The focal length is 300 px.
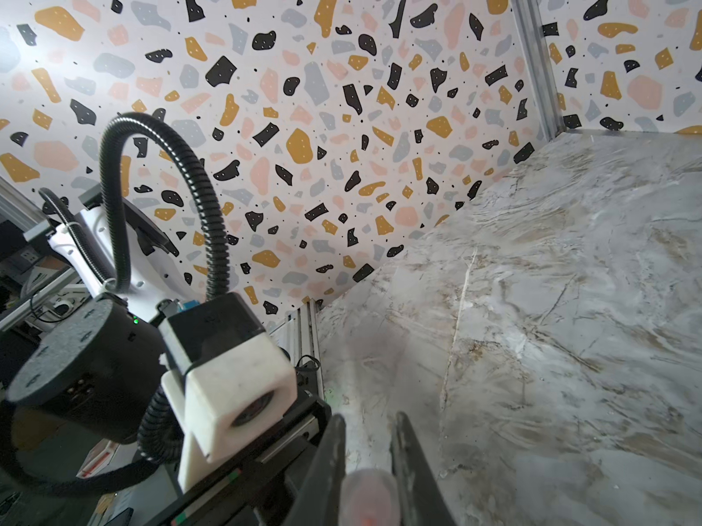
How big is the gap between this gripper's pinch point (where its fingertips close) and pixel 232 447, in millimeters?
51

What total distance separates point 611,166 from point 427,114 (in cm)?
36.6

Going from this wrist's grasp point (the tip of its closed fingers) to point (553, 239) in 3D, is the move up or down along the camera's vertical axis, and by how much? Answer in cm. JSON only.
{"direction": "up", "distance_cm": 8.4}

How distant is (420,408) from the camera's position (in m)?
0.386

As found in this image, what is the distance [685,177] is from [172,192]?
882mm

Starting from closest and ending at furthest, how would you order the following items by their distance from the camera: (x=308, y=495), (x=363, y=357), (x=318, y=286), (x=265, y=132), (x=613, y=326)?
(x=308, y=495), (x=613, y=326), (x=363, y=357), (x=265, y=132), (x=318, y=286)

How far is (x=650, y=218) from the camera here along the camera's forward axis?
38.0 cm

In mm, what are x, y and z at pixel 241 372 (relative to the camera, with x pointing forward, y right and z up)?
(105, -37, -35)

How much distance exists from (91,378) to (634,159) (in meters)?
0.721

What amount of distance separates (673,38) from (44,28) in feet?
3.282

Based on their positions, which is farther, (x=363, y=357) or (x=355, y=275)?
(x=355, y=275)

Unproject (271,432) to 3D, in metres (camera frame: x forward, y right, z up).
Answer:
(0.164, -0.042, -0.086)

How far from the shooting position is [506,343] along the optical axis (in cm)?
37.8

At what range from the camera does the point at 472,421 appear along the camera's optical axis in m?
0.337

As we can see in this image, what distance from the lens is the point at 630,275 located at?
34.3 centimetres

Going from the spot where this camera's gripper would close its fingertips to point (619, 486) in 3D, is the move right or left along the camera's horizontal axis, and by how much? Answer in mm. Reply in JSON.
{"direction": "right", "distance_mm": 218}

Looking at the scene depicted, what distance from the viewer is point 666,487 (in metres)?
0.217

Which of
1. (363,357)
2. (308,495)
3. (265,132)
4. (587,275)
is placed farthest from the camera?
(265,132)

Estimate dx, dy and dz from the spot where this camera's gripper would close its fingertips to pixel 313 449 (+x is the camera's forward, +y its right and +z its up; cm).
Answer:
(5.8, -2.3, -3.9)

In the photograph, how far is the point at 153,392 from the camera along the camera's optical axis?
0.177 metres

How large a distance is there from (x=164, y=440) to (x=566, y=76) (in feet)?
2.803

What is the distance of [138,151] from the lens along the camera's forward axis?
604 millimetres

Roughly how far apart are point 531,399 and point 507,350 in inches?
2.56

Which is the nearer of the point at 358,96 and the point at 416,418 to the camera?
the point at 416,418

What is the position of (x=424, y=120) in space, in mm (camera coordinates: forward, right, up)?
(662, 168, 305)

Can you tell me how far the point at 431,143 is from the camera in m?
0.683
